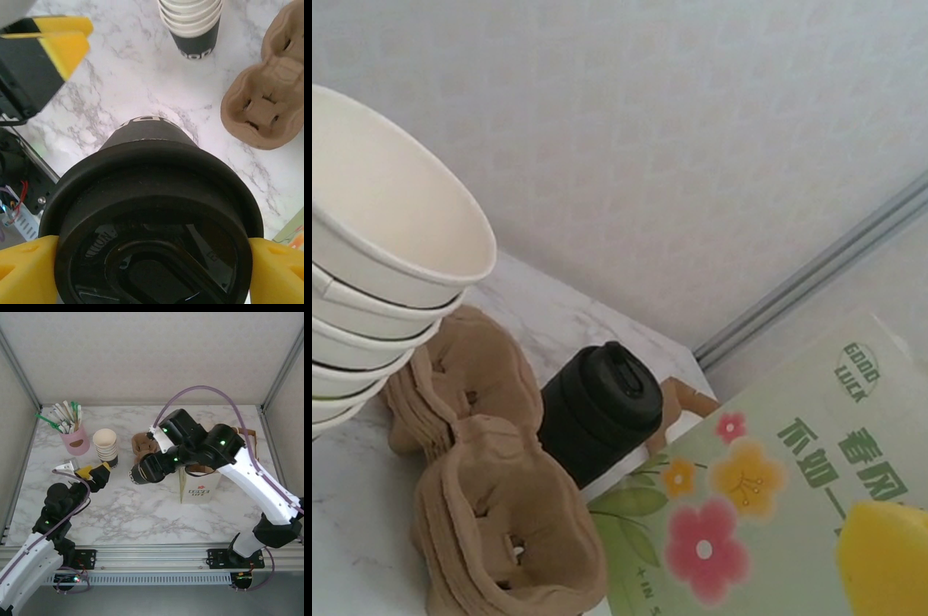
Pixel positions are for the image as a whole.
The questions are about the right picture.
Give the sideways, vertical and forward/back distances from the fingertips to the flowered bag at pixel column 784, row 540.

right: 0.138 m, down: 0.197 m and forward: 0.175 m

